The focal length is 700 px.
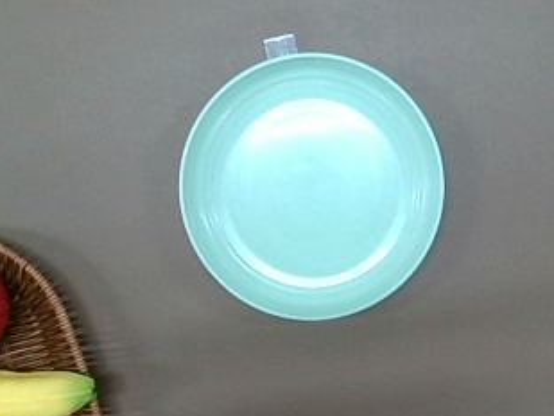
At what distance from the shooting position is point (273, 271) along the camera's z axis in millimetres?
544

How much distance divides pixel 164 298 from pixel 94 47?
199 millimetres

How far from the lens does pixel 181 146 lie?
0.553 metres

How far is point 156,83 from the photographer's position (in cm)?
55.2

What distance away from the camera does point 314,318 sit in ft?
1.742

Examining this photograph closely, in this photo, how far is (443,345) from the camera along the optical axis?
542mm

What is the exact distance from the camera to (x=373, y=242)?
0.537 meters

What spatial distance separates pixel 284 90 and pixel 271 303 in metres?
0.161

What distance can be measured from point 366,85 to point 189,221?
16.7cm

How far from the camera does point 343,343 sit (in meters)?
0.549

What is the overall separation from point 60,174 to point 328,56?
228mm

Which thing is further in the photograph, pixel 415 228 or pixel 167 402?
pixel 167 402

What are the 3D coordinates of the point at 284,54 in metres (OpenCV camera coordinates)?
(0.006, -0.114, 0.540)

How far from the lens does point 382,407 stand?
0.549 meters

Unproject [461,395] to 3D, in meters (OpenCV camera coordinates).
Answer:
(0.150, 0.151, 0.542)

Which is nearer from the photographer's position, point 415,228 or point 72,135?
point 415,228

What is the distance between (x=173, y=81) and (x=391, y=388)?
11.63 inches

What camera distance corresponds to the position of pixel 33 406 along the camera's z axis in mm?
521

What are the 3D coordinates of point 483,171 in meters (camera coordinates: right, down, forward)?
(0.159, -0.028, 0.532)

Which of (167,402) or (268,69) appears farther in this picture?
(167,402)

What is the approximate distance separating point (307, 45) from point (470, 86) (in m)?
0.127
